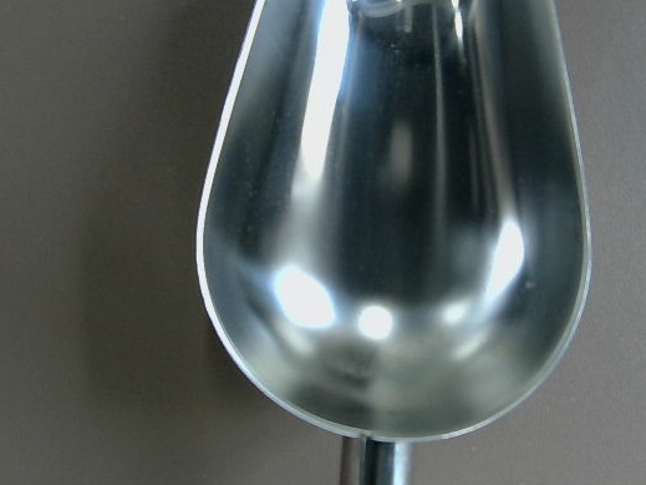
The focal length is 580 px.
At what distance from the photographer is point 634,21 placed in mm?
183

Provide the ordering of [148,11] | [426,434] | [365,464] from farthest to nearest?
1. [148,11]
2. [365,464]
3. [426,434]

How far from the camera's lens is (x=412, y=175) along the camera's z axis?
159mm

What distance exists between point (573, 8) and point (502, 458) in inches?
5.78

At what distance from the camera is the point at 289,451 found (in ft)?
0.62

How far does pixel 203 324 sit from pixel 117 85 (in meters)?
0.08

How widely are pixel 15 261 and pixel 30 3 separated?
80 millimetres

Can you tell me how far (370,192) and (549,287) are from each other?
53 mm

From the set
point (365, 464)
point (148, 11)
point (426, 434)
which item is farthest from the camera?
point (148, 11)

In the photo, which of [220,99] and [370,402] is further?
[220,99]

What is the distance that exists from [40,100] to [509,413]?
0.18m

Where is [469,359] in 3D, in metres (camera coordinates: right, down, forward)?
(0.038, 0.030, 0.147)

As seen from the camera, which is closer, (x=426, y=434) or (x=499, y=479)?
(x=426, y=434)

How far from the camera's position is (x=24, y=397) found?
18.5 centimetres

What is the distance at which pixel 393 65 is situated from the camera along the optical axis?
16.3cm

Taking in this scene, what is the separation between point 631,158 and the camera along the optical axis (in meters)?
0.18

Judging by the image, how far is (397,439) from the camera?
0.13 m

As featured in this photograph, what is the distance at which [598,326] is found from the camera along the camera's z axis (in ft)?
0.61

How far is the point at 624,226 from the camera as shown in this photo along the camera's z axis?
0.19m

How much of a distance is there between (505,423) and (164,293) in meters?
0.12

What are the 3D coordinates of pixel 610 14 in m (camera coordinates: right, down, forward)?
(0.091, -0.072, 0.182)

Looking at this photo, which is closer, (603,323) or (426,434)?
(426,434)

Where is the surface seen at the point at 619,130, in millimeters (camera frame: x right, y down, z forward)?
(95, -36, 184)
